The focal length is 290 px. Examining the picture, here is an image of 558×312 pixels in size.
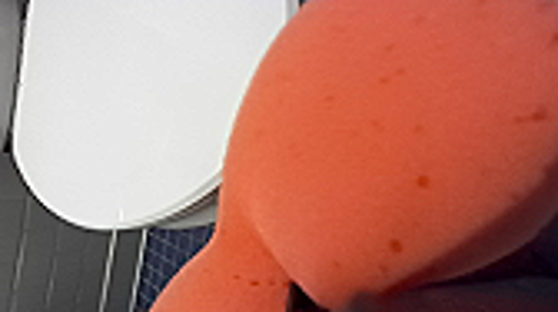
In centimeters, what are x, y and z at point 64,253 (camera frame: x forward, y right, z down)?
(80.8, -57.9, 26.8)

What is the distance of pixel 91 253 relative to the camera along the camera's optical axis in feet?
2.849

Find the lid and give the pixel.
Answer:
(124, 107)

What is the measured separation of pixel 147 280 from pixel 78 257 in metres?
0.232

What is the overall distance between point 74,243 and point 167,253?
10.20 inches

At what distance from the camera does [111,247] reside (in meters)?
0.913

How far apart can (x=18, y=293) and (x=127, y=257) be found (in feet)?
0.937

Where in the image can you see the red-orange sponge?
(400, 141)

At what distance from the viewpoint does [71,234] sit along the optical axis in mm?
815

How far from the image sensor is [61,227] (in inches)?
31.16

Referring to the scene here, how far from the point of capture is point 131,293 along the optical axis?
994mm

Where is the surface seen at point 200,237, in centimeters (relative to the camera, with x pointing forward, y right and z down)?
(84.8, -20.5, 23.1)

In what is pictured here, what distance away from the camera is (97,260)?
0.886 metres

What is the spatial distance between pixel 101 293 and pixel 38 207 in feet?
1.152

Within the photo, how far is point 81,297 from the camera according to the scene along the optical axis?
2.834ft

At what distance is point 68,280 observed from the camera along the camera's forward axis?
0.828 m
